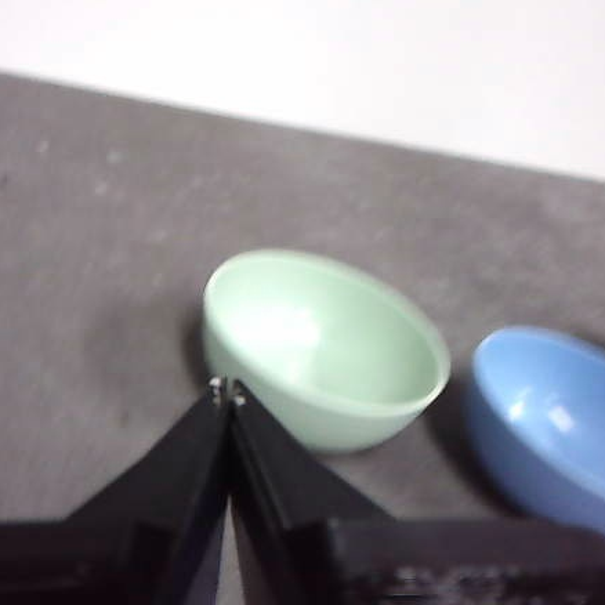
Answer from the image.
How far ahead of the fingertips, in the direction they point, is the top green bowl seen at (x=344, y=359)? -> 23.1 cm
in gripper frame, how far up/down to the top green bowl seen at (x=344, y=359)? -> down by 11.4 cm
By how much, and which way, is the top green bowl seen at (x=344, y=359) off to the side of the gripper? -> right by 7.3 cm
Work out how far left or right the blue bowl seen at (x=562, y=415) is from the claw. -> right by 21.1 cm
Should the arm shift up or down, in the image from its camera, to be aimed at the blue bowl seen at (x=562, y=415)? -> down
